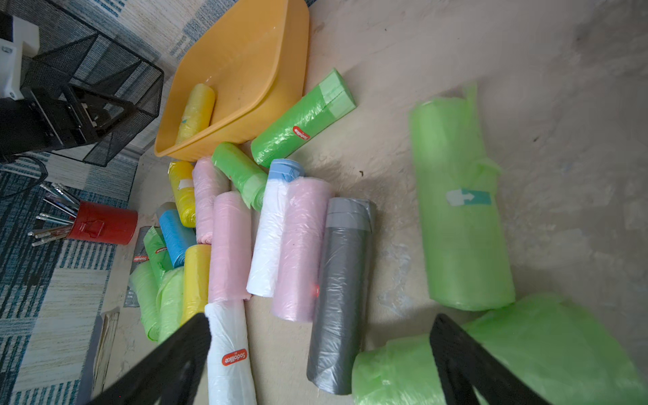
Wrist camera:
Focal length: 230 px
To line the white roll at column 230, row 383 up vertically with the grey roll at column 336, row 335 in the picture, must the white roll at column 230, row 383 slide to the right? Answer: yes
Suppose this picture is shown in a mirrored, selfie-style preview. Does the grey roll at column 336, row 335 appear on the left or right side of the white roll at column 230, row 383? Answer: left
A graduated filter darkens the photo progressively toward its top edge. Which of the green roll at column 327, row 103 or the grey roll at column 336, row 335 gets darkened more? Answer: the green roll
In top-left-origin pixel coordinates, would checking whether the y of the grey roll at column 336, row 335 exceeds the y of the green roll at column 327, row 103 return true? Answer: yes
